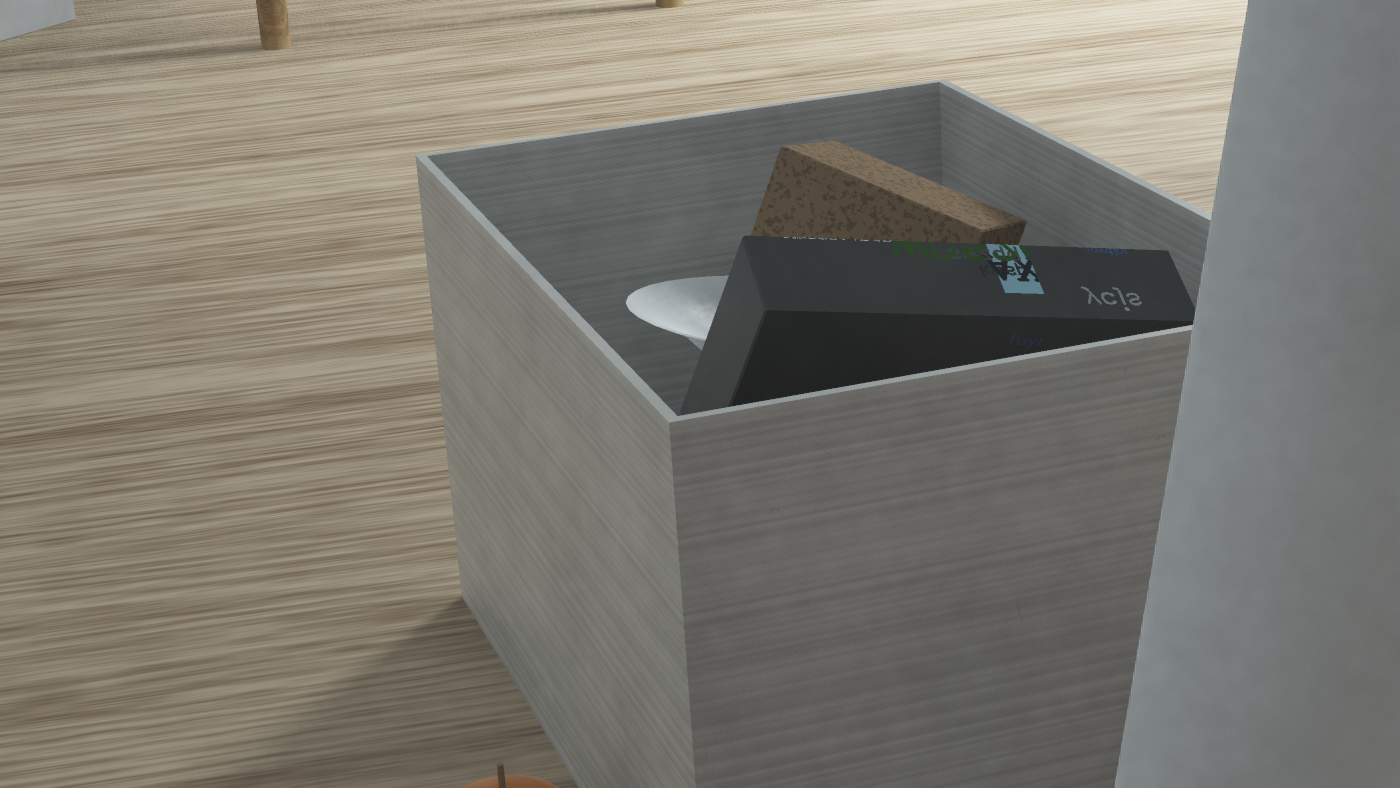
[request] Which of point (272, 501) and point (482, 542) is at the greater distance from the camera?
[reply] point (272, 501)
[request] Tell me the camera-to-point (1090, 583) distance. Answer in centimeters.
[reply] 91.5
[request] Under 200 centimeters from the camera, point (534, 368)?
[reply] yes
